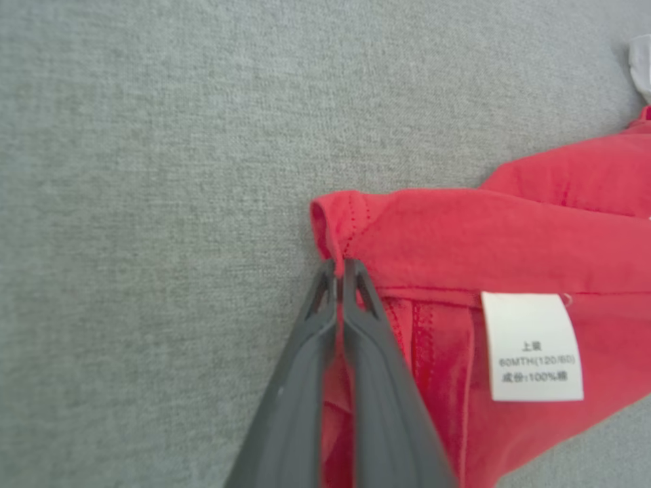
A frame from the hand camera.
Q: When you look at this photo, can you tell me which of the two, the spot at (517, 268) or the spot at (1, 166), is positioned farther away from the camera that took it? Answer in JSON.
A: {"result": "spot at (517, 268)"}
Q: Report the depth value at the spot at (177, 181). [centimeters] Answer in JSON.
A: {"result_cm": 9.0}
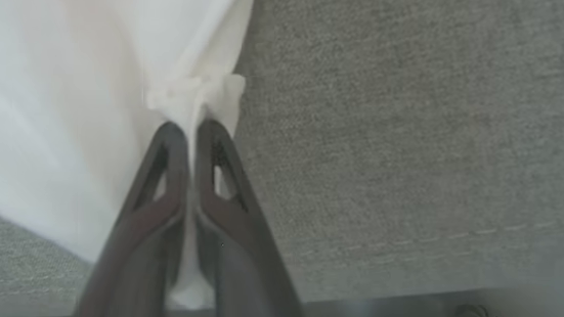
Q: When you look at this photo, can you tell me which of the two, the spot at (49, 270) or the spot at (386, 189), is positioned farther away from the camera that took it? Answer in JSON.
A: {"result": "spot at (49, 270)"}
Q: Report the depth value at the spot at (536, 118). [centimeters] Answer in JSON.
A: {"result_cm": 11.5}
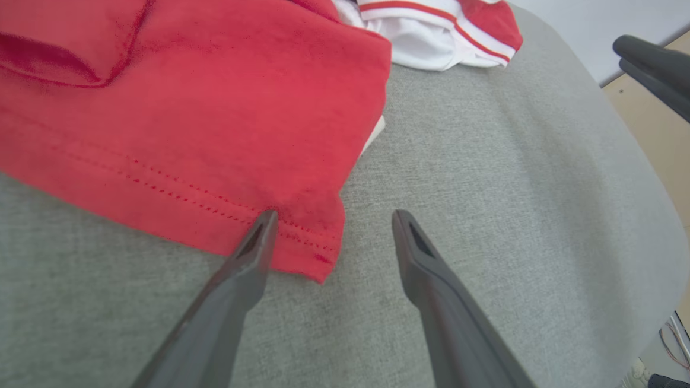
Q: When you look at this photo, can you tell me which of the two, the spot at (12, 134) or the spot at (169, 61), is positioned farther away from the camera that took it? Answer in JSON.
A: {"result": "spot at (169, 61)"}
Q: Report the depth value at the spot at (569, 72). [centimeters] Answer in JSON.
A: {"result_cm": 37.7}
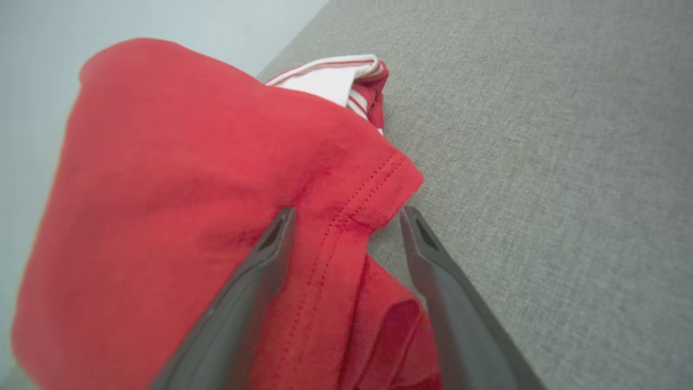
Q: When you look at this photo, can you tell me which of the two, the spot at (66, 20) or the spot at (223, 312), is positioned farther away from the camera that took it? Answer in JSON.
A: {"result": "spot at (66, 20)"}
Q: Report the depth value at the spot at (536, 237). [centimeters] Answer in JSON.
A: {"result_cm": 10.7}
